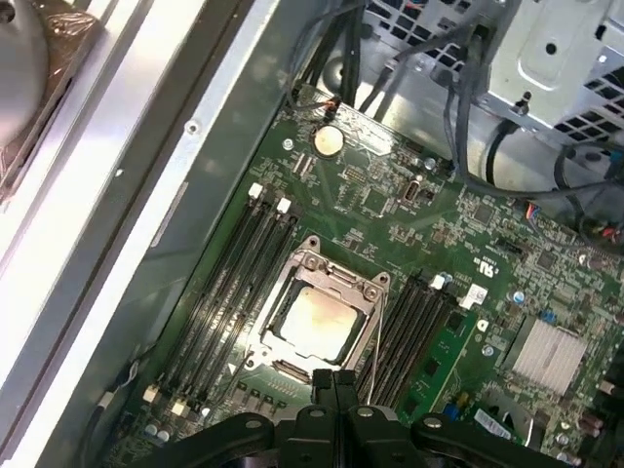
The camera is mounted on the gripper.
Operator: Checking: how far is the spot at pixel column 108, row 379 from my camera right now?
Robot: Approximately 208 millimetres
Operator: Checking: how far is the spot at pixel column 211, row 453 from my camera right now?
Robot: Approximately 94 millimetres
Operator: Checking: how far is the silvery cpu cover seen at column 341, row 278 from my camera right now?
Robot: Approximately 264 millimetres
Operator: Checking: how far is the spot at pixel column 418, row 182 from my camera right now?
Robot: Approximately 263 millimetres
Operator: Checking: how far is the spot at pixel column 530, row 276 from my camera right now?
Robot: Approximately 280 millimetres
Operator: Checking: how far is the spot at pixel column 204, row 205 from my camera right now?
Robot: Approximately 210 millimetres
